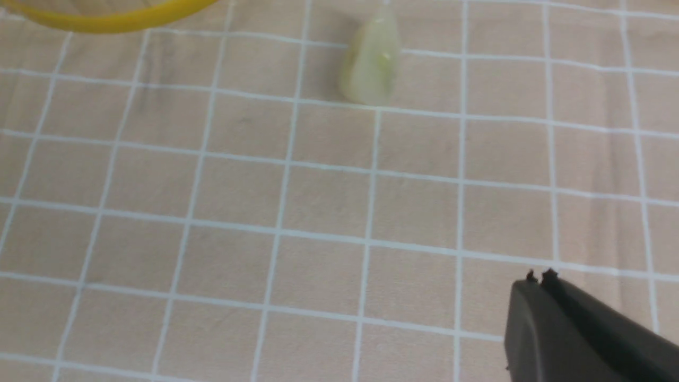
Question: What is the depth value of point x=156, y=107?
a: 0.286 m b: 0.512 m
Answer: a: 0.286 m

Question: Please tell me the depth of point x=625, y=269 as seen from the camera.
a: 0.386 m b: 0.160 m c: 0.249 m
Answer: c: 0.249 m

Question: distance from camera to point x=354, y=223?
a: 0.260 m b: 0.135 m c: 0.503 m
Answer: a: 0.260 m

